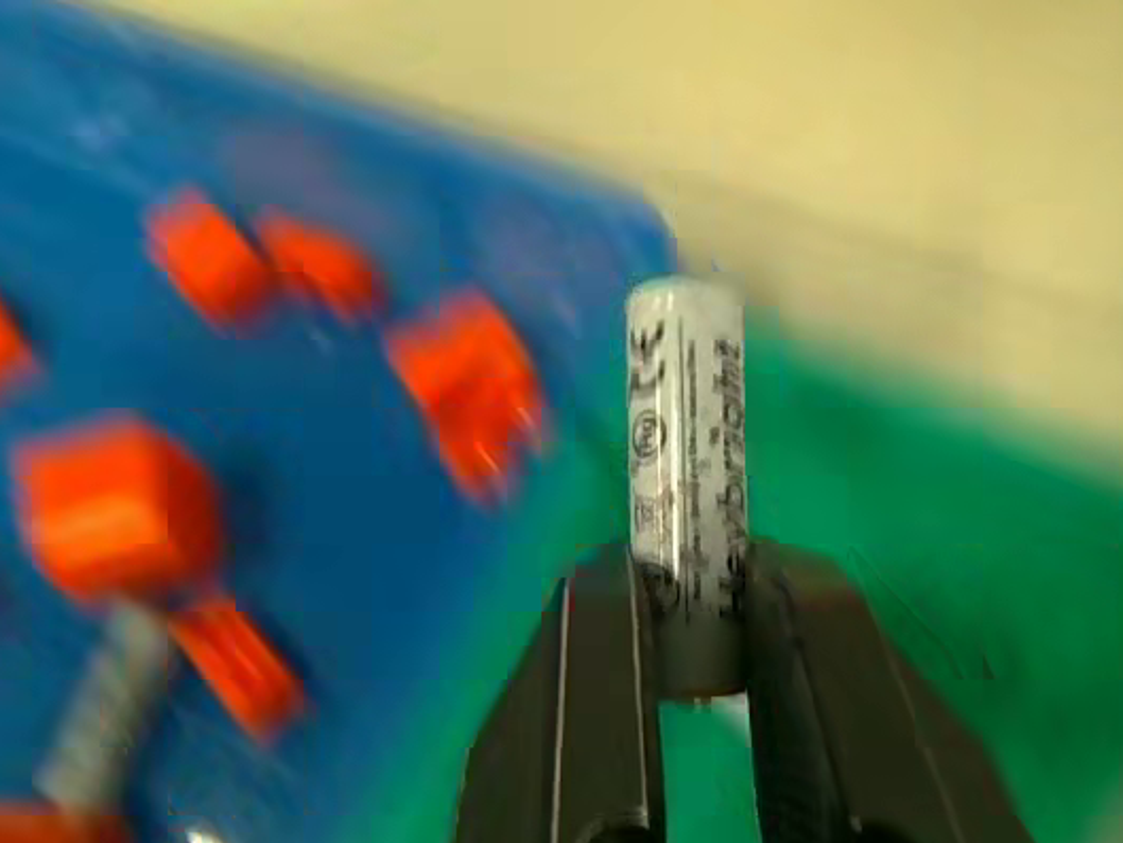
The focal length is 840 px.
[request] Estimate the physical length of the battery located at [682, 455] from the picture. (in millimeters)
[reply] I'd put the battery located at [682, 455] at 49 millimeters.
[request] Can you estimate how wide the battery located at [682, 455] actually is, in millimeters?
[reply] Best guess: 13 millimeters.
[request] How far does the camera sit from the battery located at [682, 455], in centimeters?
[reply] 9.4 centimeters or so.
